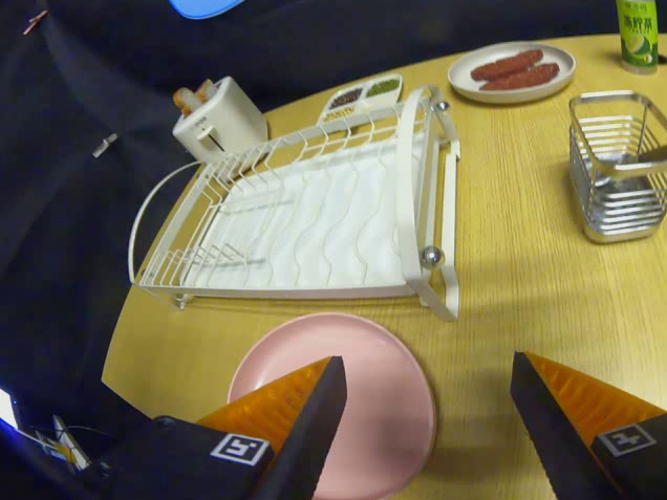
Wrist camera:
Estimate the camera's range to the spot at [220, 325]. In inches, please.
16.3
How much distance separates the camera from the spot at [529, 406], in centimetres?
10.5
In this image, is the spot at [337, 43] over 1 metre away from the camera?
no
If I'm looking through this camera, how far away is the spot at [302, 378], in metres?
0.135
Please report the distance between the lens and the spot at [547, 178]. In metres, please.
0.285
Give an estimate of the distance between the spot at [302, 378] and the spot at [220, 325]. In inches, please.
12.3
